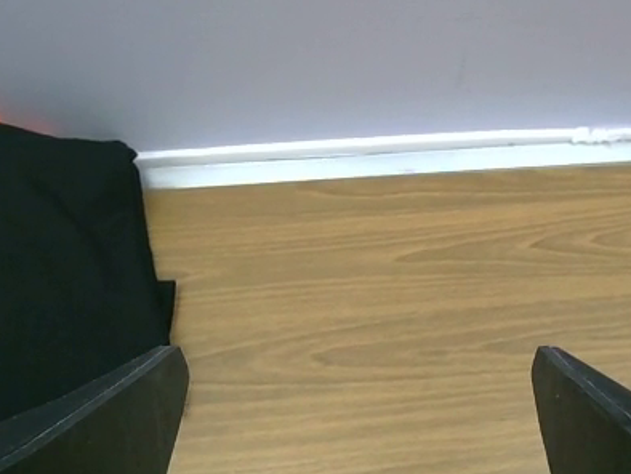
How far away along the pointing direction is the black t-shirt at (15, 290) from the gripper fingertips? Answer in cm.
The fingertips would come level with the black t-shirt at (15, 290) after a forward move of 15.9 centimeters.

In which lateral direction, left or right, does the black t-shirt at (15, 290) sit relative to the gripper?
With the gripper as reference, the black t-shirt at (15, 290) sits to the left.

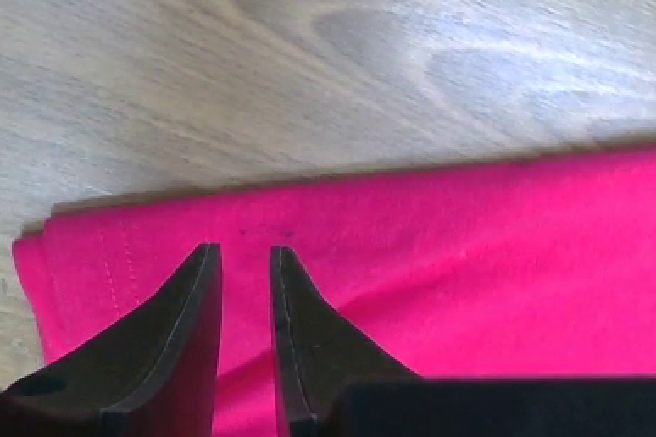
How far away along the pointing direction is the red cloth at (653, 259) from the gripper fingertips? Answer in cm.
The fingertips would come level with the red cloth at (653, 259) after a forward move of 3.0 centimeters.

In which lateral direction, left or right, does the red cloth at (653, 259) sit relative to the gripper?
With the gripper as reference, the red cloth at (653, 259) sits to the right.

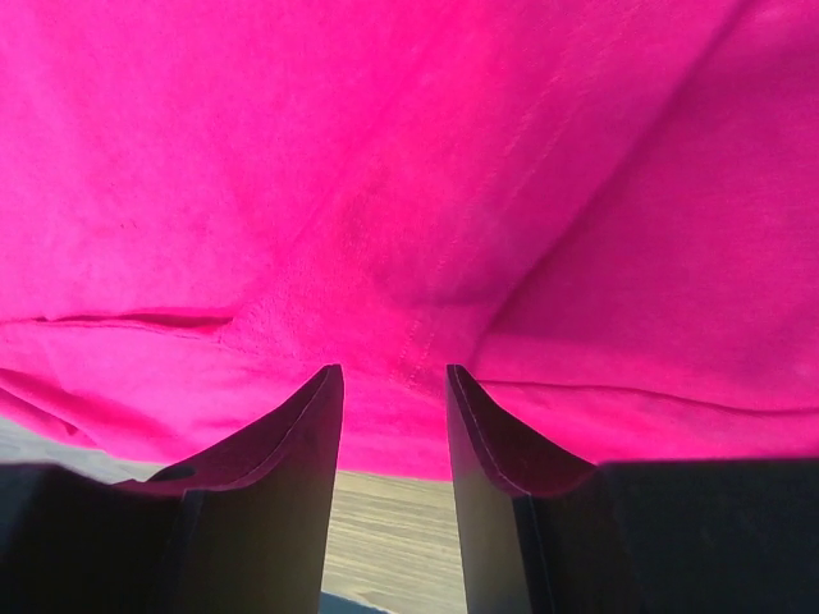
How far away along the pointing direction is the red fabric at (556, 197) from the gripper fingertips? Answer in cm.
The fingertips would come level with the red fabric at (556, 197) after a forward move of 1.8 centimeters.

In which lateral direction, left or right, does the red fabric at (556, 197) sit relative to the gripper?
With the gripper as reference, the red fabric at (556, 197) sits to the right.

